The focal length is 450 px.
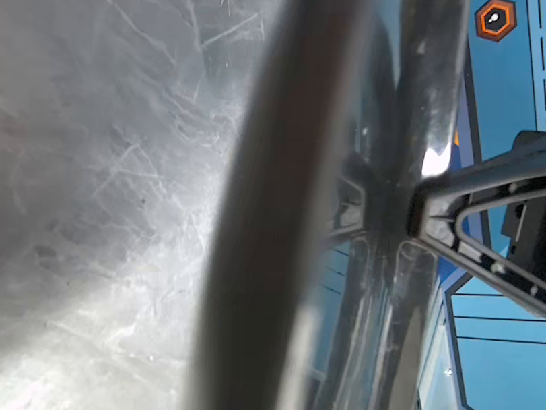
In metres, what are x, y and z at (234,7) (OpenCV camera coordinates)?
(-0.022, -0.103, 0.255)

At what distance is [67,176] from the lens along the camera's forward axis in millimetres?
158

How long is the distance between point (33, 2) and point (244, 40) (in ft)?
0.423

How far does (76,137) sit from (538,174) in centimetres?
15.8

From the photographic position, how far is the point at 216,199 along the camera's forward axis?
0.229 m

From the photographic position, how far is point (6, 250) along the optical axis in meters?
0.138

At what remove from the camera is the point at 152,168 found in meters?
0.193

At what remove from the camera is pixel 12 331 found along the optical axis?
138 millimetres

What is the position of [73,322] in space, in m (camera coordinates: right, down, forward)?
(-0.069, 0.038, 0.156)

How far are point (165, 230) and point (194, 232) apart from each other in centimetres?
1.9

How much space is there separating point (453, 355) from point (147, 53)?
687 millimetres

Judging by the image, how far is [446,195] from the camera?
0.148 m

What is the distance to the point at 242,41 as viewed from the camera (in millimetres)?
260

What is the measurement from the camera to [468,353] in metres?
0.709

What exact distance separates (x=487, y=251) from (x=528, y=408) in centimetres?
69.4

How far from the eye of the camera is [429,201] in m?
0.149

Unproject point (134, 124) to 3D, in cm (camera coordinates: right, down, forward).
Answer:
(-5.7, -3.1, 18.6)
